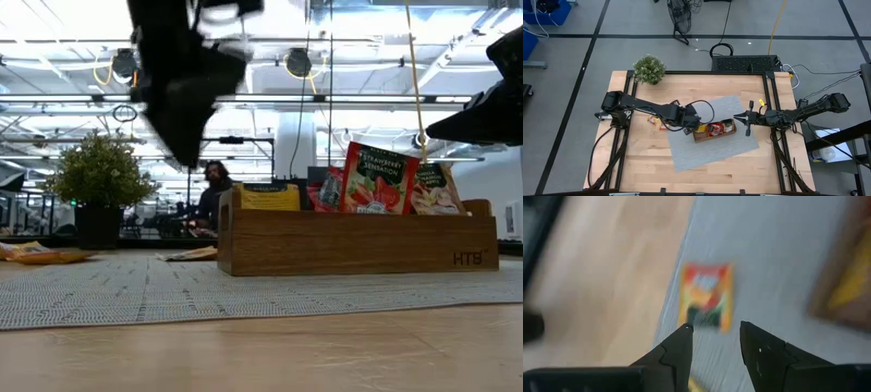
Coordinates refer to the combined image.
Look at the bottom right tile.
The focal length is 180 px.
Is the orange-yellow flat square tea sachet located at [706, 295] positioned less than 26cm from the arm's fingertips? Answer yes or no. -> yes
